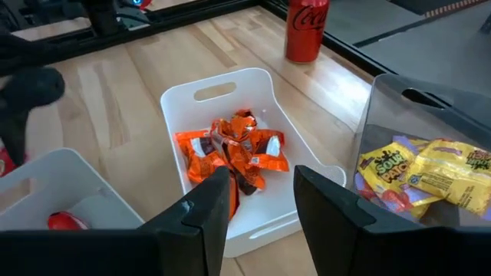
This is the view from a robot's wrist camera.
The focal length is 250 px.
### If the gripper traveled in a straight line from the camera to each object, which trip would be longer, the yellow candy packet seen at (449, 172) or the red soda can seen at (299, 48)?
the red soda can

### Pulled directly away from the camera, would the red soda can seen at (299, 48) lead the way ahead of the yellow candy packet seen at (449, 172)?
yes

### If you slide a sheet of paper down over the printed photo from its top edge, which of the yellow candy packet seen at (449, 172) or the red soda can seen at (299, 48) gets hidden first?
the red soda can

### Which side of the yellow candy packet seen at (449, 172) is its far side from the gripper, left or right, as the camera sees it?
right

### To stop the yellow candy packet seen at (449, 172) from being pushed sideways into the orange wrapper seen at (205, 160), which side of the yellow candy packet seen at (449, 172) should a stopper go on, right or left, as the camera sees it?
left

